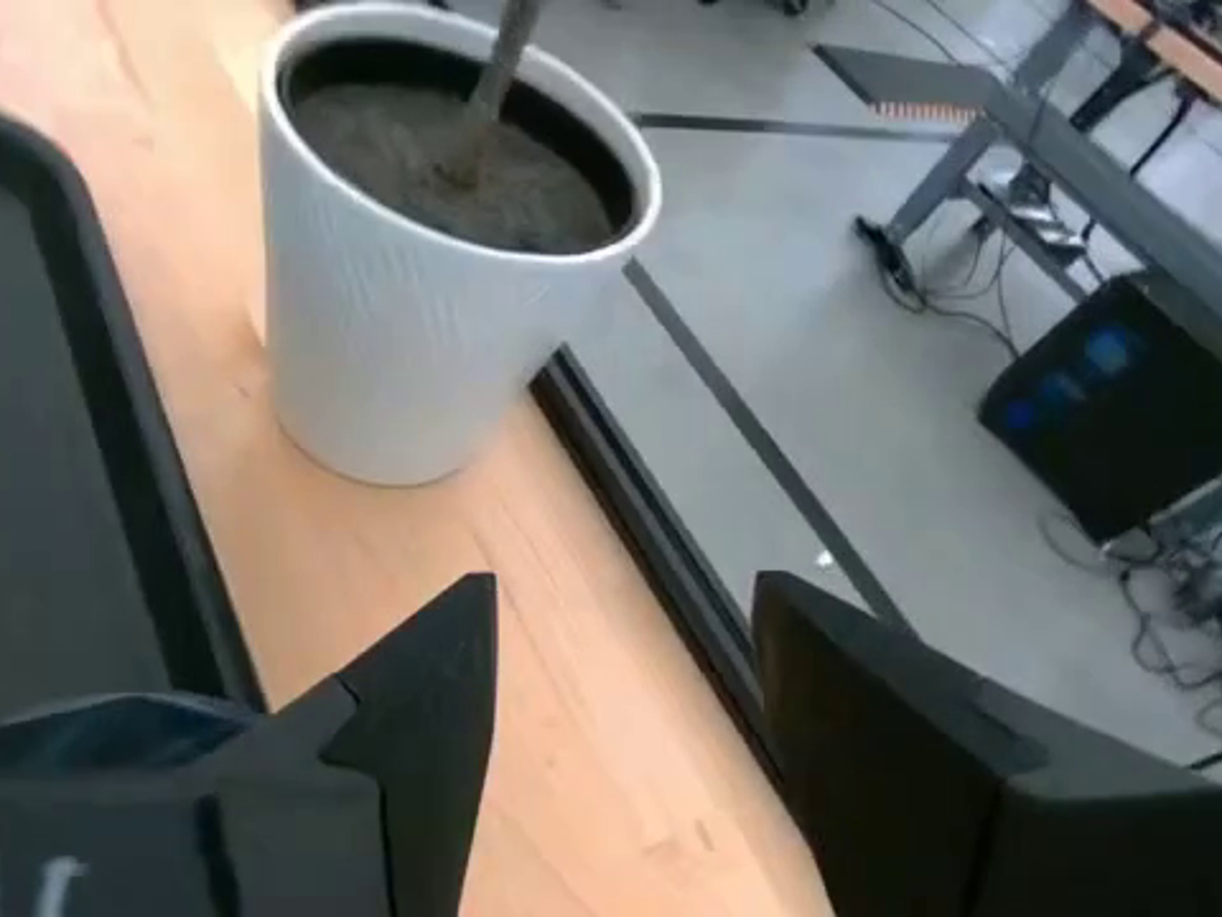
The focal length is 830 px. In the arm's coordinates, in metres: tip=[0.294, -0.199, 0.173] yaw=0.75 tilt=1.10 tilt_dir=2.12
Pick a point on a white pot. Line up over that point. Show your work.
White pot: pixel (423, 319)
Spot straight below the gripper: (358, 899)
Gap right in the picture: about -0.020 m (measured parallel to the ground, though from here the point appears right of the landing spot)
Gap up in the picture: about 0.129 m
Picture right, in the arm's axes = (cos(yaw), sin(yaw)) = (cos(0.75), sin(0.75)) = (0.732, 0.682)
Picture up, in the arm's axes = (-sin(yaw), cos(yaw)) = (-0.682, 0.732)
Move = gap right * picture right + gap up * picture up = -0.020 * (0.732, 0.682) + 0.129 * (-0.682, 0.732) = (-0.103, 0.081) m
Target = tip + move = (0.294, -0.199) + (-0.103, 0.081) = (0.191, -0.118) m
Length of the move = sqrt((-0.103)^2 + 0.081^2) = 0.131 m
Lined up to begin with (within 0.02 m)? 0.131 >= 0.02, so no
